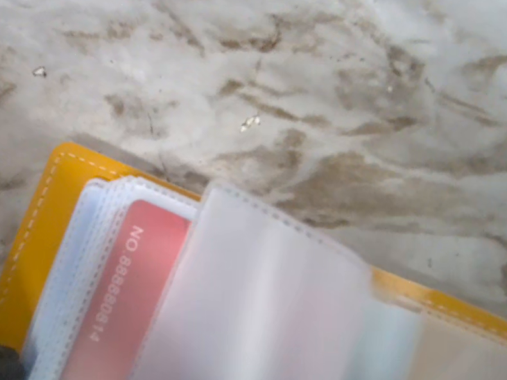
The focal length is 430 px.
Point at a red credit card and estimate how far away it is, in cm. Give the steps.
Pixel: (151, 235)
Edge pixels: (72, 346), (130, 370)
Apparent size = √((130 - 72)² + (370 - 346)²) = 63 px
Physical size ≈ 1.5 cm
Distance = focal length × physical size / apparent size = 430 × 1.5 / 63 = 10.2 cm
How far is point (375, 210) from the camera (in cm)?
11.4
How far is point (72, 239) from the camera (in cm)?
10.8
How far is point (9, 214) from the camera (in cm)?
12.1
